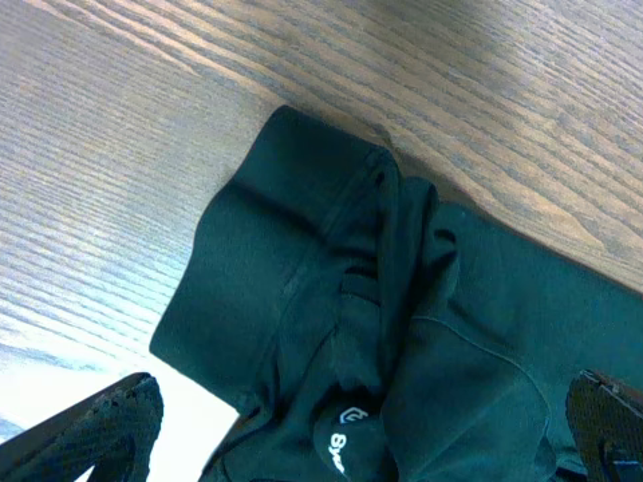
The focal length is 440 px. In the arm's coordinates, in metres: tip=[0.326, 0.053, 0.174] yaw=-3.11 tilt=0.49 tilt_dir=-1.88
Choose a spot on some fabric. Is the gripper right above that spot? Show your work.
Fabric: at (367, 307)
Going straight down, the gripper lands at: (314, 298)
Gap right in the picture ≈ 0.030 m
Gap up in the picture ≈ -0.005 m
Picture right, in the arm's axes = (cos(yaw), sin(yaw)) = (cos(-3.11), sin(-3.11)) = (-1.000, -0.032)
Picture up, in the arm's axes = (-sin(yaw), cos(yaw)) = (0.032, -1.000)
Move = gap right × picture right + gap up × picture up = 0.030 × (-1.000, -0.032) + (-0.005) × (0.032, -1.000) = (-0.030, 0.004) m
Target = tip + move = (0.326, 0.053) + (-0.030, 0.004) = (0.296, 0.057) m
Distance to move = √((-0.030)² + 0.004²) = 0.030 m
Lined up (within 0.02 m)? 0.030 ≥ 0.02, so no
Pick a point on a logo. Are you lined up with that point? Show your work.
Logo: at (352, 414)
Going straight down, the gripper lands at: (314, 298)
Gap right in the picture ≈ 0.023 m
Gap up in the picture ≈ -0.070 m
Picture right, in the arm's axes = (cos(yaw), sin(yaw)) = (cos(-3.11), sin(-3.11)) = (-1.000, -0.032)
Picture up, in the arm's axes = (-sin(yaw), cos(yaw)) = (0.032, -1.000)
Move = gap right × picture right + gap up × picture up = 0.023 × (-1.000, -0.032) + (-0.070) × (0.032, -1.000) = (-0.025, 0.069) m
Target = tip + move = (0.326, 0.053) + (-0.025, 0.069) = (0.301, 0.122) m
Distance to move = √((-0.025)² + 0.069²) = 0.073 m
Lined up (within 0.02 m)? 0.073 ≥ 0.02, so no
